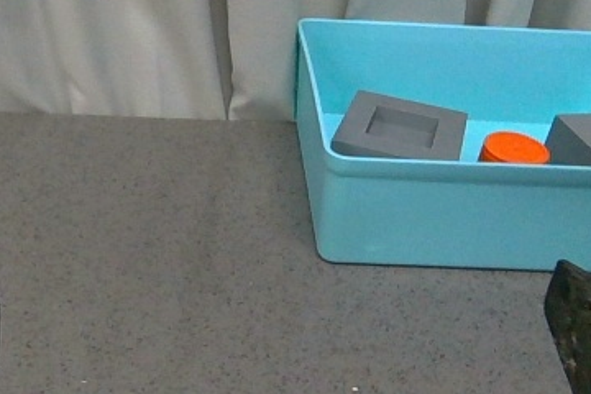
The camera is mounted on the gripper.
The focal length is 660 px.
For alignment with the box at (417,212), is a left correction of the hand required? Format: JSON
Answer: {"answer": false}
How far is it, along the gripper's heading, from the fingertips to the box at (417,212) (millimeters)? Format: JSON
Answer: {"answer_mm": 297}
